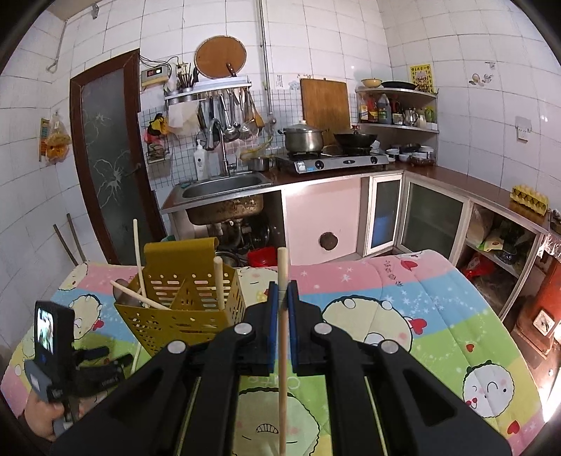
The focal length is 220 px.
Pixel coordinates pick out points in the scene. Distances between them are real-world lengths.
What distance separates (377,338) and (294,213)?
38.67 inches

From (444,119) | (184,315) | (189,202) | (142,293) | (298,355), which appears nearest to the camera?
(298,355)

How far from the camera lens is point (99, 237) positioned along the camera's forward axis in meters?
1.311

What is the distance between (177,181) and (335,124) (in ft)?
4.280

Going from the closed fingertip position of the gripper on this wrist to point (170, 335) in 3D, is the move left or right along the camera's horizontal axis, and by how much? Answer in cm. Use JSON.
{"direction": "left", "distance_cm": 12.9}

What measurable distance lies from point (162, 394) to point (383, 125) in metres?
1.926

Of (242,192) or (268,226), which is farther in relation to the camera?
(268,226)

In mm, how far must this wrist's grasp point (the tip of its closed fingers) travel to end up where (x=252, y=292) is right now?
260

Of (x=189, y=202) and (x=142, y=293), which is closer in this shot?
(x=142, y=293)

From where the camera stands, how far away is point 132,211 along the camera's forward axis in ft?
4.478

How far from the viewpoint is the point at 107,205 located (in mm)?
1268

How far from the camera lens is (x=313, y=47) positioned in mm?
1273

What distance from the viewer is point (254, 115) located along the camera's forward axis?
1.328 meters

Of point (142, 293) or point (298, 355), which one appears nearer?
point (298, 355)

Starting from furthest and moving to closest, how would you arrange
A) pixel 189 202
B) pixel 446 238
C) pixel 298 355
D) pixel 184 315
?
1. pixel 446 238
2. pixel 189 202
3. pixel 184 315
4. pixel 298 355

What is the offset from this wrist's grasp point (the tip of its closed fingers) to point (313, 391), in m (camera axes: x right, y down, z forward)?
(0.038, 0.159, 0.078)

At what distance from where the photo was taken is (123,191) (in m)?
1.283

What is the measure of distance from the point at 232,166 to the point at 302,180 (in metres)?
0.585

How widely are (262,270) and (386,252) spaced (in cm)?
145.9

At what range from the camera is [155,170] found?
1302 mm

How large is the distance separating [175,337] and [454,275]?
1.563 ft

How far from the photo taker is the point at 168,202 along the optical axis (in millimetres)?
999

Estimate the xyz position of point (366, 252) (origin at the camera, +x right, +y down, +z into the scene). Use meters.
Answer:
(0.616, 0.158, 1.483)

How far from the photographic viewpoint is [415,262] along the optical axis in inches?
15.32

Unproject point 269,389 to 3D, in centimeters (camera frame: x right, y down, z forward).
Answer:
(-1.5, 19.8, 21.5)

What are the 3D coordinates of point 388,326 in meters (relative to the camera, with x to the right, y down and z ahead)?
(0.161, 0.143, 0.272)

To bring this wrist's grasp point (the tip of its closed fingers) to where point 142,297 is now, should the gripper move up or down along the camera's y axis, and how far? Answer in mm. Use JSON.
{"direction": "down", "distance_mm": 30}
